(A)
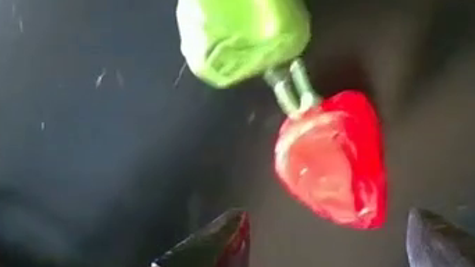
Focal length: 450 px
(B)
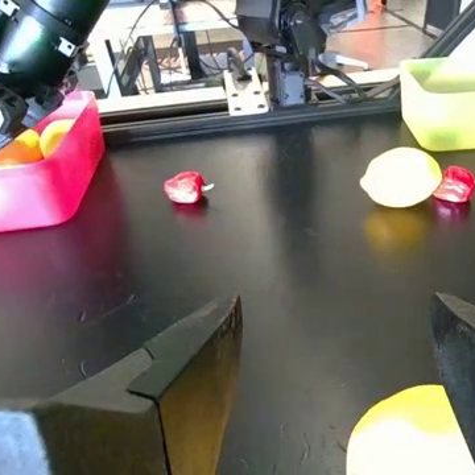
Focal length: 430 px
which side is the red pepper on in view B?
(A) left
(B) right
(B)
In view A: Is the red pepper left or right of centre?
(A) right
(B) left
(A)
